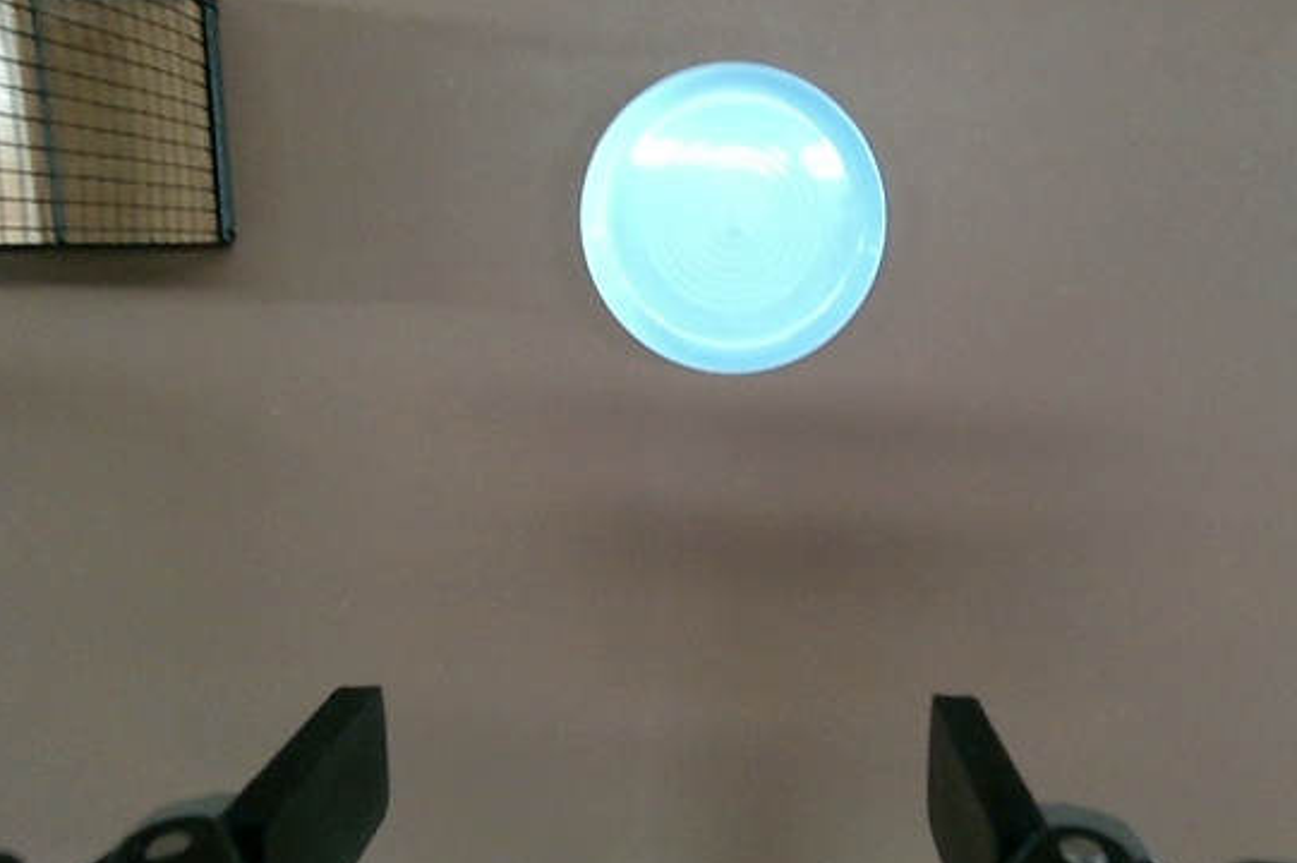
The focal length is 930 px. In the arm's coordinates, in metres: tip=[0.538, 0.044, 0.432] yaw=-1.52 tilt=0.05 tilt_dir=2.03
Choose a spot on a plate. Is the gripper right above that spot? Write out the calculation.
Plate: pixel (734, 202)
Going straight down, the gripper lands at: (738, 379)
Error right in the image: about 0.000 m
Error up in the image: about 0.111 m
Image right, in the arm's axes = (cos(yaw), sin(yaw)) = (cos(-1.52), sin(-1.52)) = (0.051, -0.999)
Image up, in the arm's axes = (-sin(yaw), cos(yaw)) = (0.999, 0.051)
Move = error right * image right + error up * image up = 0.000 * (0.051, -0.999) + 0.111 * (0.999, 0.051) = (0.111, 0.006) m
Goal = tip + move = (0.538, 0.044) + (0.111, 0.006) = (0.649, 0.050) m
Distance to move = sqrt(0.111^2 + 0.006^2) = 0.111 m
Lined up (within 0.02 m)? 0.111 >= 0.02, so no
